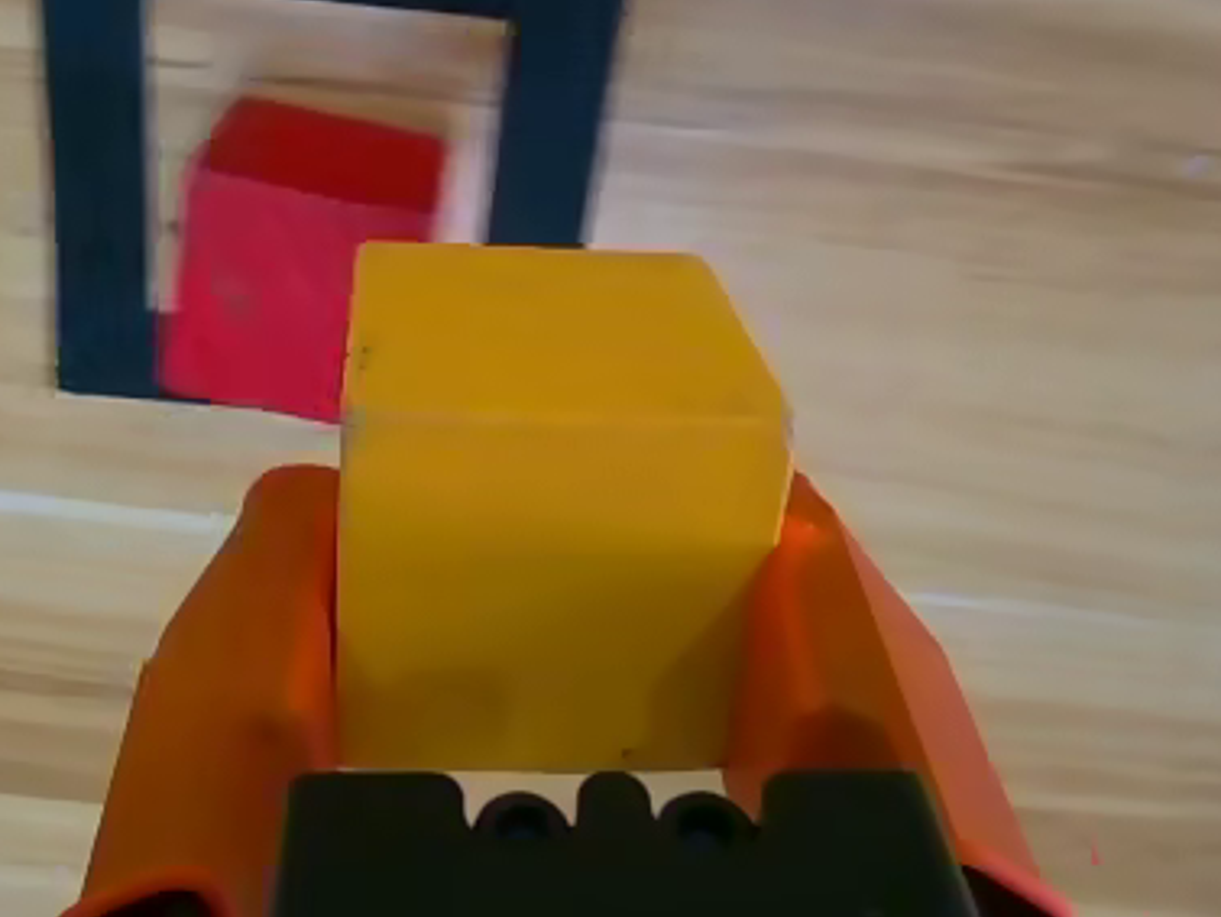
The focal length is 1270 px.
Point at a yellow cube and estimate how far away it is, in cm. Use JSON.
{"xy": [568, 461], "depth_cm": 11.5}
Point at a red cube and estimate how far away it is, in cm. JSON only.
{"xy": [293, 186], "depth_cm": 19.6}
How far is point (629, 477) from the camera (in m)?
0.116
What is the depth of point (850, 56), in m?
0.220
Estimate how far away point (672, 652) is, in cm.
12.5
